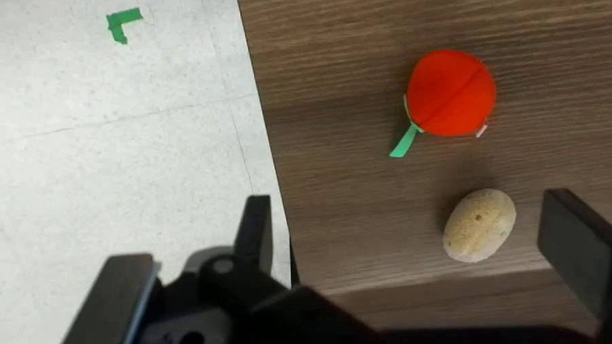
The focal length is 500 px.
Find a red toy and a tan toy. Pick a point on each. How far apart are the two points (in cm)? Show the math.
Red toy: at (451, 93), depth ≈ 31.7 cm
Tan toy: at (478, 225), depth ≈ 34.6 cm
Difference in the image plane ≈ 9.2 cm
Depth difference = 34.6 − 31.7 = 2.9 cm
Distance = √(difference in the image plane² + depth difference²) = √(9.2² + 2.9²) = 9.6 cm
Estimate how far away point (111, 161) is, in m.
1.156
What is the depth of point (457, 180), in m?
0.365
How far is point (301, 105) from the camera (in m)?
0.352
